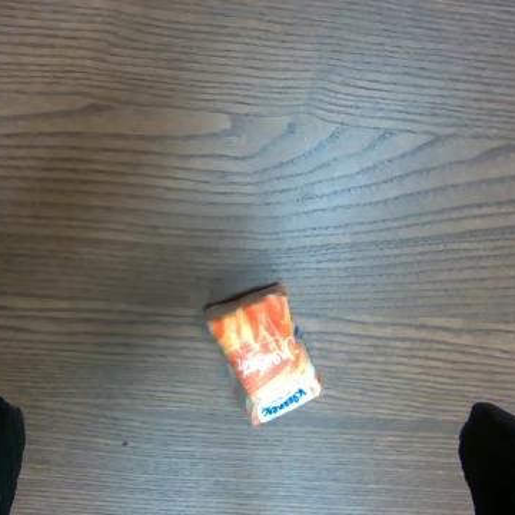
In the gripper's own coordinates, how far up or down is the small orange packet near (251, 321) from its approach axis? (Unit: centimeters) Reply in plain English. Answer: The TCP, moving up or down in the gripper's own frame to center on the small orange packet near (251, 321), needs to go 8.2 centimeters down.
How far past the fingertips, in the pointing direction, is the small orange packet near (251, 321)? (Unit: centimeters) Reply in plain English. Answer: Projected onto the approach axis, the distance from the fingertips to the small orange packet near (251, 321) comes to 16.0 centimeters.
